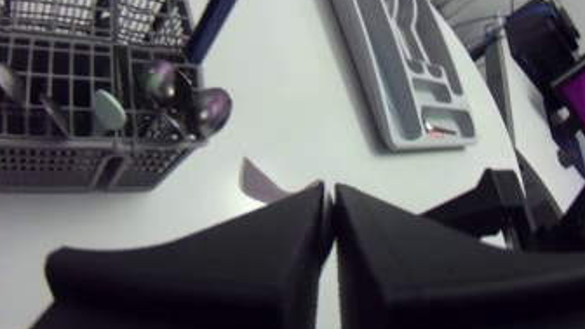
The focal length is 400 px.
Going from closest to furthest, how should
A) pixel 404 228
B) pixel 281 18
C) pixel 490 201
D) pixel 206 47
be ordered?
pixel 404 228 → pixel 490 201 → pixel 206 47 → pixel 281 18

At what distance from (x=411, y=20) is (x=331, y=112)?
35.2 centimetres

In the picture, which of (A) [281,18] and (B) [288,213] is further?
(A) [281,18]

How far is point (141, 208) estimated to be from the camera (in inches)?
13.26

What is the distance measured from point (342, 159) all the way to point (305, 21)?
8.90 inches

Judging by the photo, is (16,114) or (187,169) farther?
(187,169)

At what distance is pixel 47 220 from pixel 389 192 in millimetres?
424

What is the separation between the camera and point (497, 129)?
0.87 m

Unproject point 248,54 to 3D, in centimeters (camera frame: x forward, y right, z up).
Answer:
(48.0, -5.7, 13.6)

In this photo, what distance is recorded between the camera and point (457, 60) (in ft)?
2.90

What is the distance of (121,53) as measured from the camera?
0.25 m

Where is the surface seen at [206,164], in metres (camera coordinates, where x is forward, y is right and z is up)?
(0.392, -0.087, -0.002)

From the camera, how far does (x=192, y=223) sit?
360mm

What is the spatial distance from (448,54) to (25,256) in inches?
30.90

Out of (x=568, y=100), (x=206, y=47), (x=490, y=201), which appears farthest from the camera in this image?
(x=568, y=100)

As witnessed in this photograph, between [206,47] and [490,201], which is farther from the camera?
[206,47]

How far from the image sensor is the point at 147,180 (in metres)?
0.31

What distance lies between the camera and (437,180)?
623mm

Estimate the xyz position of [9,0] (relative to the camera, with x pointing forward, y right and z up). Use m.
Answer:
(0.200, -0.196, 0.098)

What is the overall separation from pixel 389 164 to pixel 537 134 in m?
0.80

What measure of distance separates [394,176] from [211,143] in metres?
0.28

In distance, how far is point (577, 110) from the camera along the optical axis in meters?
1.07

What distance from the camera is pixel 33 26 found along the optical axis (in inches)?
8.08
